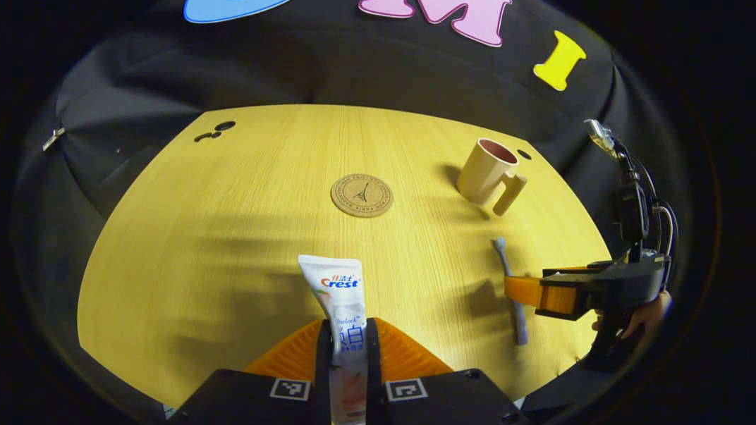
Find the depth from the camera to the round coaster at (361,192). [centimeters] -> Roughly 33.2 cm.
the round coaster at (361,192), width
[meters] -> It measures about 0.092 m.
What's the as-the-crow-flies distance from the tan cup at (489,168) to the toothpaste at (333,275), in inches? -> My estimate is 11.8 in.
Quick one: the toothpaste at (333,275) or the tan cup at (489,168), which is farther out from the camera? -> The tan cup, by depth.
